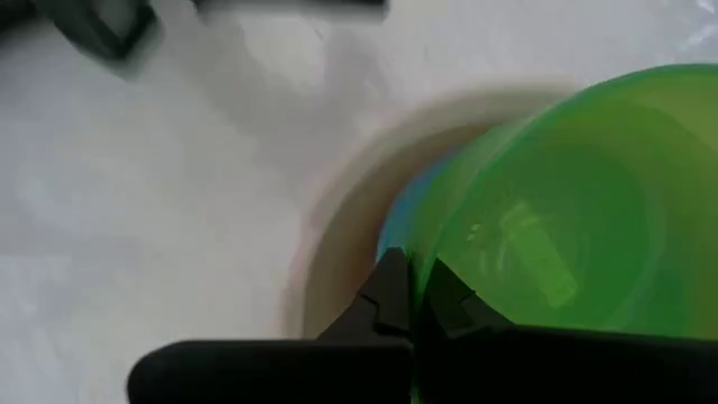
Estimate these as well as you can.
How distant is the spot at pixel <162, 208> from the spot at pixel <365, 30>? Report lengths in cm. 21.8
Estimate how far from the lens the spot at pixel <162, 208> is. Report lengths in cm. 28.1
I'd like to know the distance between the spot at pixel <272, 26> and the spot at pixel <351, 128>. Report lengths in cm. 11.6
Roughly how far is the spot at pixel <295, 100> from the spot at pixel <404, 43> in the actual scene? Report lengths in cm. 10.2
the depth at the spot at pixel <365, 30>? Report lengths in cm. 30.4
